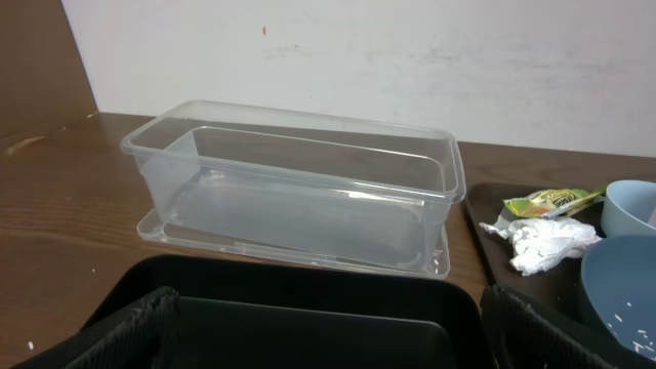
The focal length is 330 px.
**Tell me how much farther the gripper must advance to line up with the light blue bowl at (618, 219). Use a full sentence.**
The along-axis distance from the fingertips to the light blue bowl at (618, 219) works out to 22.3 cm.

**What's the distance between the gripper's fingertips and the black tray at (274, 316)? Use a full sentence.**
Right now, the black tray at (274, 316) is 19.9 cm from the gripper tips.

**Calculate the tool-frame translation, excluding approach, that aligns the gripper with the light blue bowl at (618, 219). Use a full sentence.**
The sideways and vertical offset from the gripper's axis to the light blue bowl at (618, 219) is 30.1 cm right and 11.2 cm down.

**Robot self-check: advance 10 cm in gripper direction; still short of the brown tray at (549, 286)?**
Yep

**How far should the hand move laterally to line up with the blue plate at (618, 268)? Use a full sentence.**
Taken left-right from the claw, the blue plate at (618, 268) is located 26.7 cm right.

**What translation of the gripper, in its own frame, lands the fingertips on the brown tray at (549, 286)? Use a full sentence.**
The fingertips will meet the brown tray at (549, 286) after a gripper-frame move of 20.8 cm right, 15.1 cm down and 16.7 cm forward.

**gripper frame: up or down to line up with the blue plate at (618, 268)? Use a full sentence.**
In the gripper's own frame, the vertical direction toward the blue plate at (618, 268) is down.

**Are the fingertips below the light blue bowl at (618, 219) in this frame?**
Yep.

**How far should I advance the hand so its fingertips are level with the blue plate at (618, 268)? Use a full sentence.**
Depth-wise, along the approach, the blue plate at (618, 268) lies in front of the fingers by 17.0 cm.

